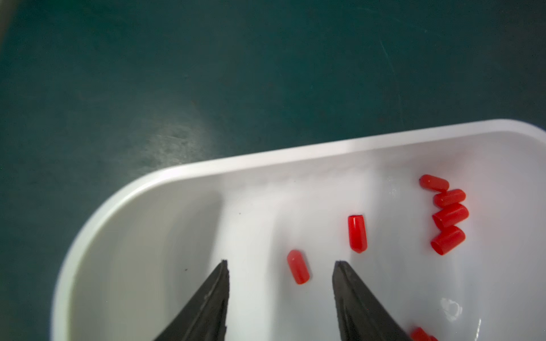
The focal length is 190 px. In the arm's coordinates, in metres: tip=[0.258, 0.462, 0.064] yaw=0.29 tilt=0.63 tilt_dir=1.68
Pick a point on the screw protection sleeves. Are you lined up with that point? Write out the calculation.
Screw protection sleeves: pixel (298, 267)
Spot straight below the gripper: (269, 249)
Error right in the image ≈ 0.022 m
Error up in the image ≈ -0.012 m
Image right, in the arm's axes = (cos(yaw), sin(yaw)) = (cos(0.29), sin(0.29)) = (0.958, 0.286)
Image up, in the arm's axes = (-sin(yaw), cos(yaw)) = (-0.286, 0.958)
Move = error right × image right + error up × image up = 0.022 × (0.958, 0.286) + (-0.012) × (-0.286, 0.958) = (0.025, -0.005) m
New position = tip + move = (0.258, 0.462) + (0.025, -0.005) = (0.283, 0.457) m
Distance to move = √(0.025² + (-0.005)²) = 0.025 m
Lined up (within 0.02 m)? 0.025 ≥ 0.02, so no
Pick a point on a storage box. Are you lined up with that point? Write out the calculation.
Storage box: pixel (266, 159)
Spot straight below the gripper: (269, 249)
Error right in the image ≈ -0.008 m
Error up in the image ≈ 0.051 m
Image right, in the arm's axes = (cos(yaw), sin(yaw)) = (cos(0.29), sin(0.29)) = (0.958, 0.286)
Image up, in the arm's axes = (-sin(yaw), cos(yaw)) = (-0.286, 0.958)
Move = error right × image right + error up × image up = -0.008 × (0.958, 0.286) + 0.051 × (-0.286, 0.958) = (-0.022, 0.047) m
New position = tip + move = (0.258, 0.462) + (-0.022, 0.047) = (0.236, 0.509) m
Distance to move = √((-0.022)² + 0.047²) = 0.052 m
Lined up (within 0.02 m)? 0.052 ≥ 0.02, so no
